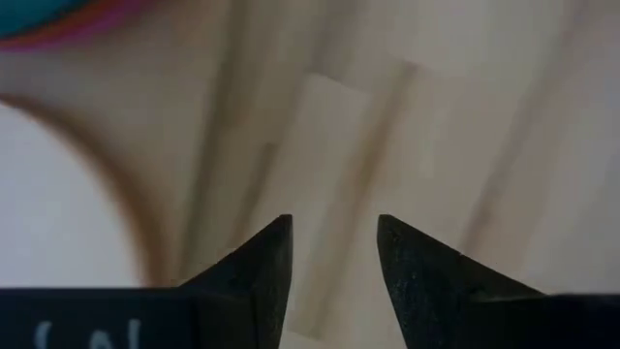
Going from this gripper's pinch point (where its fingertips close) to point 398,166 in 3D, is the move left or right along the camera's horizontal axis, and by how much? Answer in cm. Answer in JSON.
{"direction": "right", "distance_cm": 4.4}

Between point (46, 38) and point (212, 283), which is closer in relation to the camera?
point (212, 283)

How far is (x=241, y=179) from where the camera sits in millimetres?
203

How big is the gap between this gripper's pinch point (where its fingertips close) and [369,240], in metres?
0.102

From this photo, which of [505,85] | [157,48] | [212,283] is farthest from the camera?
[505,85]

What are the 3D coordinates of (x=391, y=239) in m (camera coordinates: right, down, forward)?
(0.023, 0.018, 0.091)

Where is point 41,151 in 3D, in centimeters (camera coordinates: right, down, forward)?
(-14.3, -1.4, 16.3)

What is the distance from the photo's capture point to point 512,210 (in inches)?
7.76

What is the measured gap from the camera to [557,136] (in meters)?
0.188

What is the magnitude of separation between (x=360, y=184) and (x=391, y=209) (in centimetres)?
2.6

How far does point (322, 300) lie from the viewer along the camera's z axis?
214 millimetres

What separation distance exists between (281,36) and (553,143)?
17.8 cm

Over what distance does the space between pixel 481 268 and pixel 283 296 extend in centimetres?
5.1

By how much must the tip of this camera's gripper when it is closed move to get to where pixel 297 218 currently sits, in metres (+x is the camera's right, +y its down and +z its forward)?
(-0.019, 0.008, 0.096)

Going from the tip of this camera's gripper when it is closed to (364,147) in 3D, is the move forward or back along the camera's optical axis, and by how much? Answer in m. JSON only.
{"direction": "forward", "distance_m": 0.086}

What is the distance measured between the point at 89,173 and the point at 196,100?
0.230 ft

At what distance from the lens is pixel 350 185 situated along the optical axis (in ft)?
0.656

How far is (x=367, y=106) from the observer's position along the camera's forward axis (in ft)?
0.628

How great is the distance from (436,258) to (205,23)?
0.480 ft

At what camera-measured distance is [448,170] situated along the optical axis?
7.69 inches

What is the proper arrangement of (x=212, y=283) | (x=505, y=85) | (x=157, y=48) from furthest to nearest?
(x=505, y=85)
(x=157, y=48)
(x=212, y=283)

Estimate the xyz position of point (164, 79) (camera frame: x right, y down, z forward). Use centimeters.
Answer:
(-7.3, -4.8, 15.3)

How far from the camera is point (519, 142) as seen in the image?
19.0 centimetres

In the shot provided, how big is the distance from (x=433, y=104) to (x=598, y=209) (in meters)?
0.124

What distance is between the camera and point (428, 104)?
18.9 cm

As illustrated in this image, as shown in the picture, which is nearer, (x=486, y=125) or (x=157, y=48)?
(x=157, y=48)

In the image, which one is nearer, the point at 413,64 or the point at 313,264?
the point at 413,64
